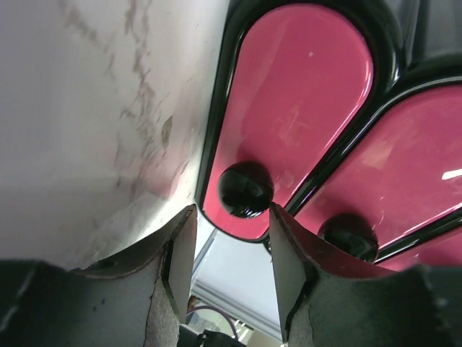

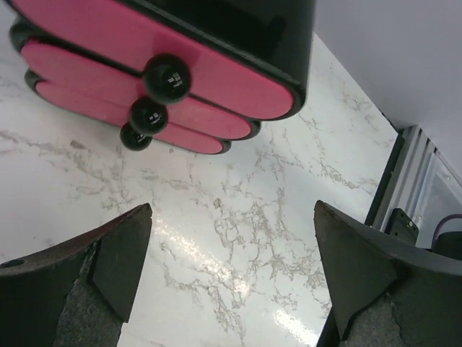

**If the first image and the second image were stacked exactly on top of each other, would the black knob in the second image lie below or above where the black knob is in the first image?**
above

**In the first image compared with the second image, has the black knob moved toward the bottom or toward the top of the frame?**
toward the bottom

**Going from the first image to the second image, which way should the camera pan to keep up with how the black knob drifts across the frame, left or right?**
left

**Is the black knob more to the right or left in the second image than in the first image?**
left

